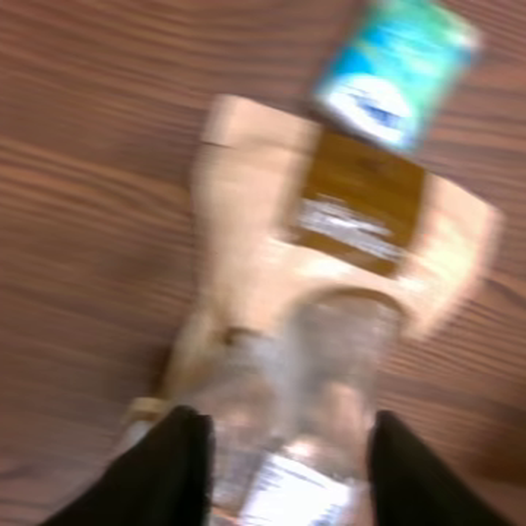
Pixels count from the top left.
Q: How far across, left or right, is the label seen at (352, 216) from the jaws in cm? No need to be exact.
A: 3 to the right
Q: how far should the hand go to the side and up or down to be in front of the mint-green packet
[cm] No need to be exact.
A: 6 to the right / 6 up
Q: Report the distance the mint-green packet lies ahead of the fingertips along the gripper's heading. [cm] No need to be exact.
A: 18
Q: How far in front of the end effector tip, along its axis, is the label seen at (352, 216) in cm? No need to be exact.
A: 14
